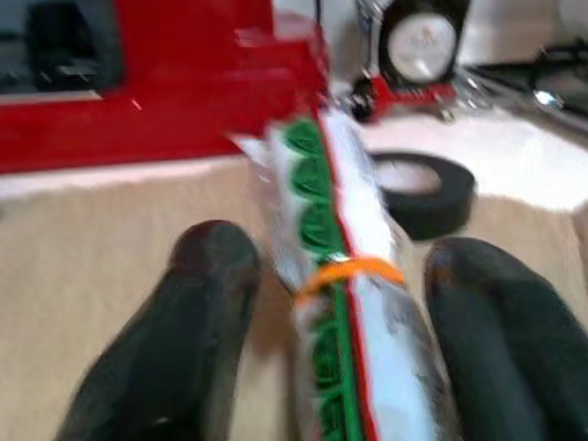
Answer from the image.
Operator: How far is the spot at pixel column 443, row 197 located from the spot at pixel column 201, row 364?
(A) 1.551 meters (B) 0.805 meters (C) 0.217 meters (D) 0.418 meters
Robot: C
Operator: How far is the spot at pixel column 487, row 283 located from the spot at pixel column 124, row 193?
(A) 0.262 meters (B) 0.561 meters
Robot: A
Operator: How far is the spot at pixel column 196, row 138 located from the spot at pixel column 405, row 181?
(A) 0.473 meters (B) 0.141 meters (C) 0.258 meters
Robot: B
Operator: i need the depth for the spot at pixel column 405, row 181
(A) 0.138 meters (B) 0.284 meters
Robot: B
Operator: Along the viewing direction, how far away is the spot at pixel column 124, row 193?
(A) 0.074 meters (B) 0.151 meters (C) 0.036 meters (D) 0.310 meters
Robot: D
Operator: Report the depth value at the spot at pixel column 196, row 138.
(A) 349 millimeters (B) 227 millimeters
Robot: A
